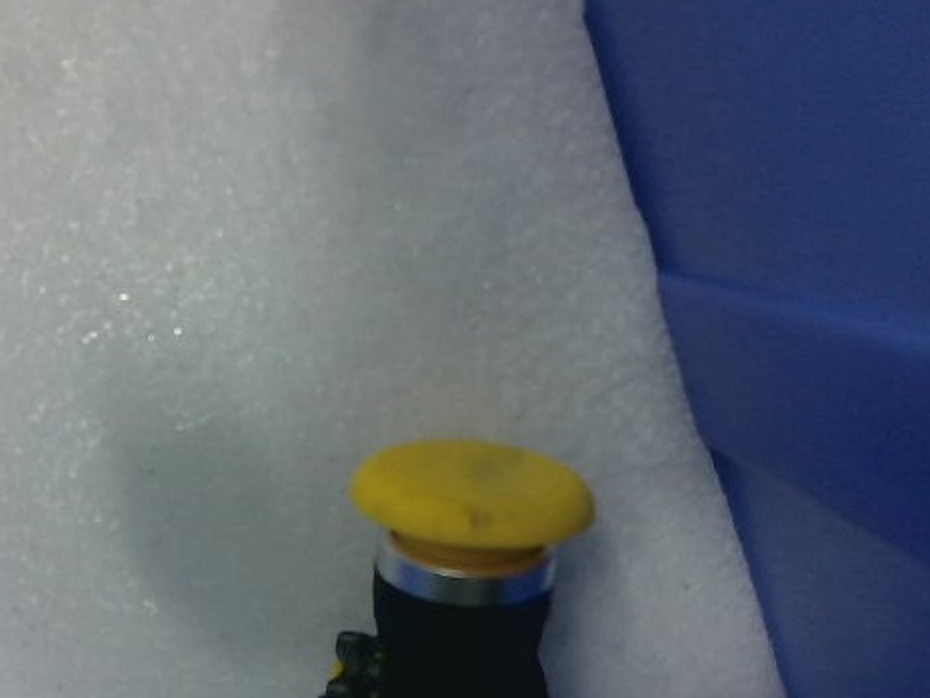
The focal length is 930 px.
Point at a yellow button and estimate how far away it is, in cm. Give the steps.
Location: (467, 495)
Edge pixels: (351, 495), (591, 495)
Span in the image = 591 - 351 = 240 px
Real span ≈ 4.0 cm
Distance from the camera = focal length × real span / span in the image = 930 × 4.0 / 240 = 15.5 cm
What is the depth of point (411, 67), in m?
0.152
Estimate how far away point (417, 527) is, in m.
0.145
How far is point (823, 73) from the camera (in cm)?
9.8
